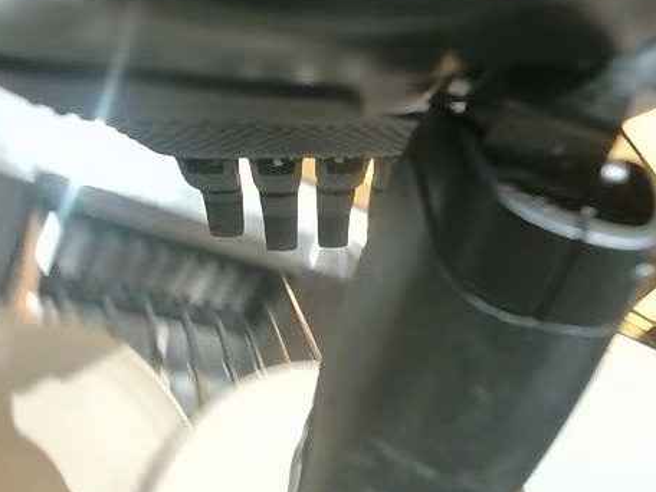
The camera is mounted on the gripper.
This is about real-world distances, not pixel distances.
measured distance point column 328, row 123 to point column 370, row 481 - 2.3 inches
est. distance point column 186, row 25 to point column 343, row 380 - 2.1 inches
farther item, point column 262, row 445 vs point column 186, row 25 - point column 262, row 445
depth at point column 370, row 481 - 2.8 inches
